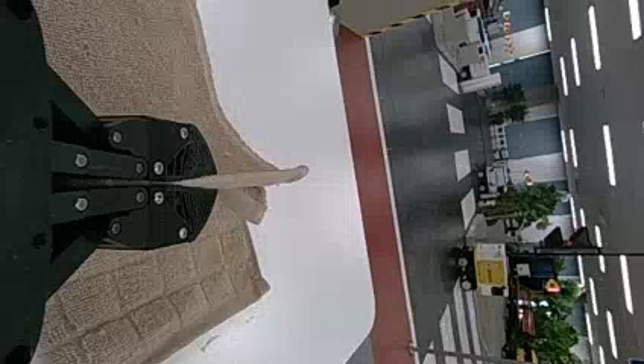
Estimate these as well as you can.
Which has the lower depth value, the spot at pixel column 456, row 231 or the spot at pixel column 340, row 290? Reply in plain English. The spot at pixel column 340, row 290.
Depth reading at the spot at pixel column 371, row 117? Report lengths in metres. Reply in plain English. It's roughly 2.99m from the lens.
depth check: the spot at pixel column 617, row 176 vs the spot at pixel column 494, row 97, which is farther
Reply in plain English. The spot at pixel column 494, row 97 is farther.
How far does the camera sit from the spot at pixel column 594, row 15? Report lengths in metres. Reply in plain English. The spot at pixel column 594, row 15 sits about 6.17m away.
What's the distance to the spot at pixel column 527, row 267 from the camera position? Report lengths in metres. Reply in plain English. The camera is 10.22m from the spot at pixel column 527, row 267.
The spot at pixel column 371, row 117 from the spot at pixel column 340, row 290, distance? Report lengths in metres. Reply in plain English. Close to 2.66m.
